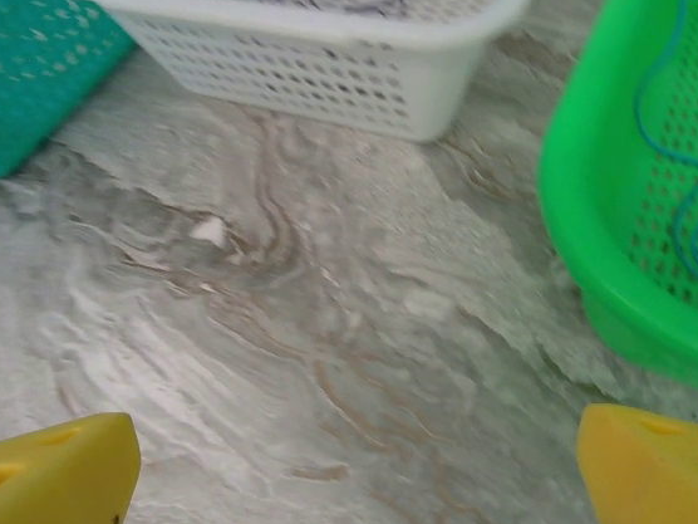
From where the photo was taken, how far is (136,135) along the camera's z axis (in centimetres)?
33.9

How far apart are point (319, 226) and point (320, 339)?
6.8 centimetres

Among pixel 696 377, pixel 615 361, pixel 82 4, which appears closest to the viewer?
pixel 696 377

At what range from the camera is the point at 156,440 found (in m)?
0.229

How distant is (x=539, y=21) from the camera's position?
34.0 cm

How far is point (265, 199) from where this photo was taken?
0.962 ft

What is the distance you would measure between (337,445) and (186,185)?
18.5 centimetres

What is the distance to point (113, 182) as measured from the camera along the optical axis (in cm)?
31.8

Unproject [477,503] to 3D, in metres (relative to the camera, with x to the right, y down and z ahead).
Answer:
(0.052, 0.097, 0.198)

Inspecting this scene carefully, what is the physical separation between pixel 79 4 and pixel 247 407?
0.282 meters

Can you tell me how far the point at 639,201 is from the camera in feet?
0.822

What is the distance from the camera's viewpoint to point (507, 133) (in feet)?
0.959

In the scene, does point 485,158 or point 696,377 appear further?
point 485,158

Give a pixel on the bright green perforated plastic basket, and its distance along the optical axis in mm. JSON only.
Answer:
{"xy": [584, 220], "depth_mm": 146}

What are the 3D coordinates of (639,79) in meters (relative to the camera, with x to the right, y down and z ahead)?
(0.155, -0.097, 0.256)

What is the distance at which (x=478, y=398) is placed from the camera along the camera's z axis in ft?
0.717

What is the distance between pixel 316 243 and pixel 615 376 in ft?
0.520

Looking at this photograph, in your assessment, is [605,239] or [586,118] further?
[586,118]
